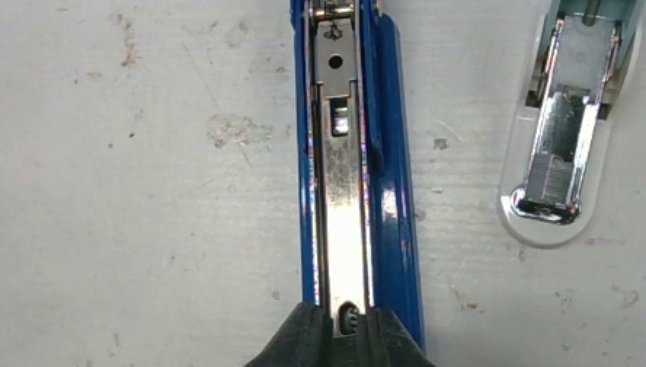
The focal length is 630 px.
whats closer to the camera pixel (579, 364) or pixel (189, 303) Pixel (579, 364), I think.
What depth would a depth sensor at the camera report for pixel (514, 3)? 19.7 cm.
What's the camera's distance to pixel (603, 241)? Pixel (603, 241) sits about 18.0 cm away.
is pixel (499, 275) closer than 9 cm to the camera No
